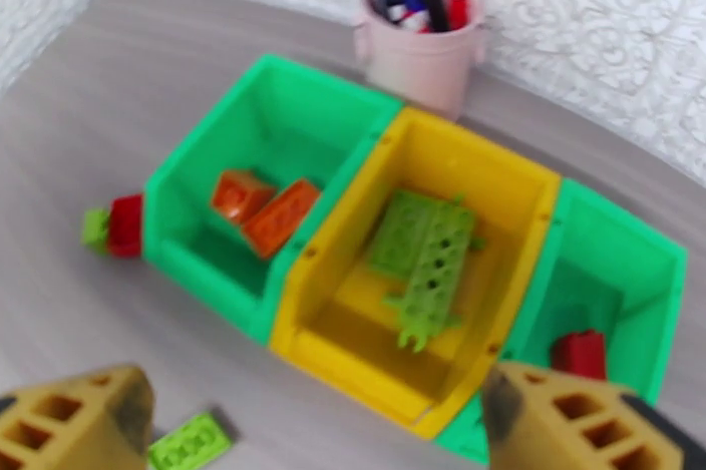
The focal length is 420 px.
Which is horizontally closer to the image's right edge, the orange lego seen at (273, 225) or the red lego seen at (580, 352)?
the red lego
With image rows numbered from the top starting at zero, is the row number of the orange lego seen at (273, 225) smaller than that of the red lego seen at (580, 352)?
yes
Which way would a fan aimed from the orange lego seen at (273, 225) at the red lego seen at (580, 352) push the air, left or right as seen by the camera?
right
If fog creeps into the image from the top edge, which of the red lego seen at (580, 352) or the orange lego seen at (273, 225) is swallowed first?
the orange lego
